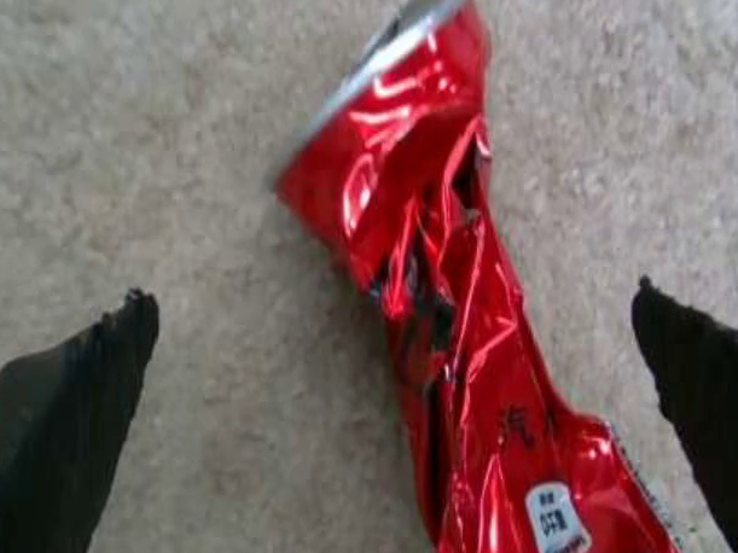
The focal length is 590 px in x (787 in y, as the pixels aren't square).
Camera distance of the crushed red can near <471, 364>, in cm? That's 11.2 centimetres.
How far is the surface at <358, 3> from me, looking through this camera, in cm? The camera is 15.1 centimetres from the surface at <358, 3>.
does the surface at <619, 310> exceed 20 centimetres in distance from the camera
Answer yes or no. No
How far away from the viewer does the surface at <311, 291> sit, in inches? 5.5 inches.
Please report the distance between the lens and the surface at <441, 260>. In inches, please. The camera is 4.5 inches from the surface at <441, 260>.
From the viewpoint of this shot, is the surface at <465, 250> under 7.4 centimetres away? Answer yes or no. No
